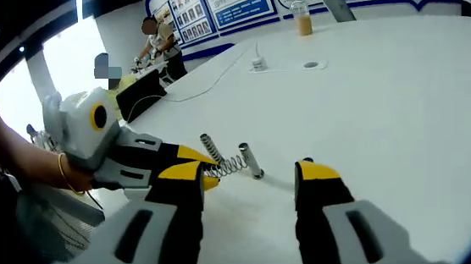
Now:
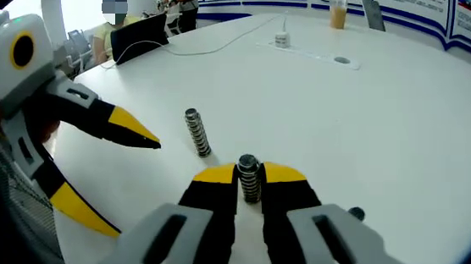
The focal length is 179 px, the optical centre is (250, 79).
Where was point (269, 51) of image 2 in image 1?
[252, 76]
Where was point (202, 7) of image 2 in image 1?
[185, 49]
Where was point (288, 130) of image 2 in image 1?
[275, 131]
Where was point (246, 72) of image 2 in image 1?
[237, 99]
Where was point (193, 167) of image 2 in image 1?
hidden
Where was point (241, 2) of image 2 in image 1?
[219, 34]
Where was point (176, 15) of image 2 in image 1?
[163, 64]
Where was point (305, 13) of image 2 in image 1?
[277, 29]
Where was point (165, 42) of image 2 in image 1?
[164, 93]
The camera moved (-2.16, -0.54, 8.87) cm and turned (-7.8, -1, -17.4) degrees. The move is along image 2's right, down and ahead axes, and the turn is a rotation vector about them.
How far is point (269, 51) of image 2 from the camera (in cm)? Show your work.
In image 1: (252, 76)
Lens distortion: small
Corrected for the turn = (252, 76) rotated by (7.8, 1, 17.4) degrees = (260, 53)
Disparity in x = 260 - 269 = -9 px, too small to triangulate
Depth ≈ 46.4 cm
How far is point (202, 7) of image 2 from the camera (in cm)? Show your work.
In image 1: (185, 49)
Lens distortion: too large to triangulate
Depth ≈ 370.4 cm
